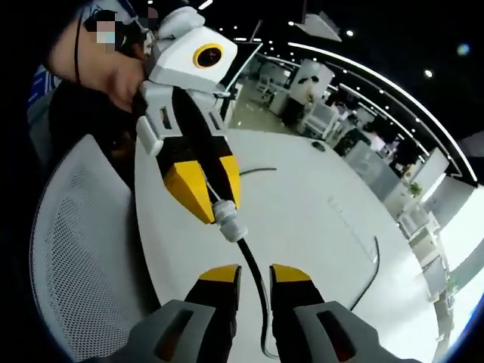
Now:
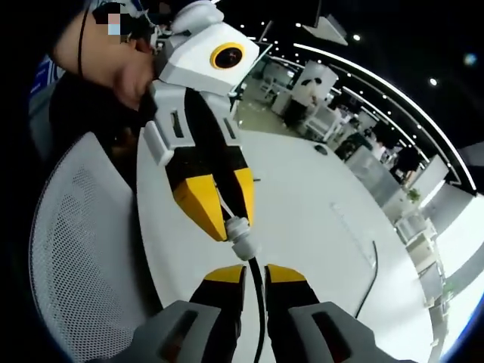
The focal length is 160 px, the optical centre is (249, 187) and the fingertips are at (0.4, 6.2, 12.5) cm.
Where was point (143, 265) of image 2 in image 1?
[141, 263]
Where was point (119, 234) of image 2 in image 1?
[118, 233]
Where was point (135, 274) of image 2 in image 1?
[133, 272]
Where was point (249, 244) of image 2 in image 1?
[235, 225]
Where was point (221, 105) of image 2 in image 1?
[206, 100]
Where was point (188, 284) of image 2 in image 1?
[186, 283]
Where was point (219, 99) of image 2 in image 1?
[204, 95]
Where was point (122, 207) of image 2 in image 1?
[121, 207]
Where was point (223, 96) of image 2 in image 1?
[207, 93]
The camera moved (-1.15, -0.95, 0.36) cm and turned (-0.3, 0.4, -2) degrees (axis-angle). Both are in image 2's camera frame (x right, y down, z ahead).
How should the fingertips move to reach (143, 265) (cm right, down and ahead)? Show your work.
In image 1: (141, 263)
Lens distortion: too large to triangulate
Depth ≈ 20.3 cm
Right of the camera ≈ -17.8 cm
Down from the camera ≈ 13.0 cm
Offset = (right, down, depth) − fingertips = (-17.8, 13.0, 20.3) − (0.4, 6.2, 12.5) = (-18.2, 6.8, 7.8) cm
Between the fingers? no
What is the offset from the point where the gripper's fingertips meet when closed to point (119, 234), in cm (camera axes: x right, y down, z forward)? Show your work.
In image 1: (118, 233)
Lens distortion: too large to triangulate
Depth ≈ 19.9 cm
Right of the camera ≈ -22.1 cm
Down from the camera ≈ 8.1 cm
Offset = (right, down, depth) − fingertips = (-22.1, 8.1, 19.9) − (0.4, 6.2, 12.5) = (-22.5, 1.9, 7.4) cm
Between the fingers? no
